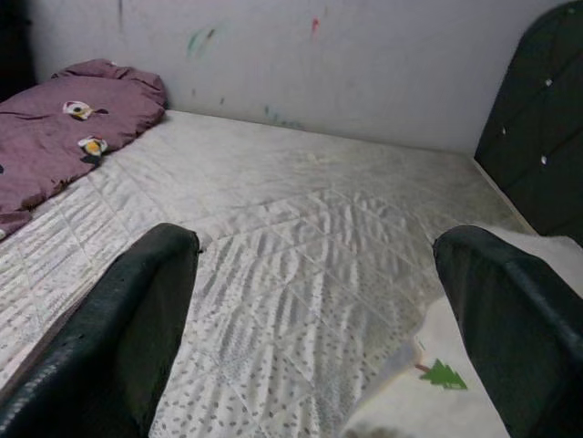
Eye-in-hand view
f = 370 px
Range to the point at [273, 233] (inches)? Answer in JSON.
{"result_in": 33}

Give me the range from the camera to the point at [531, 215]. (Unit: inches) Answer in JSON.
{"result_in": 40}

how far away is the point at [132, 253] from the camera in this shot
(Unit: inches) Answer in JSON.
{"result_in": 3}

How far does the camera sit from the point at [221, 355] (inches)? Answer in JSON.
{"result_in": 22}

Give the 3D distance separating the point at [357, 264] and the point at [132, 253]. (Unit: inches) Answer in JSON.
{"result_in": 29}

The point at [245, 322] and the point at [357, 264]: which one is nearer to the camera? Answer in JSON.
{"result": "point at [245, 322]"}

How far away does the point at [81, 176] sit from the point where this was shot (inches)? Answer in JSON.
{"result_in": 38}

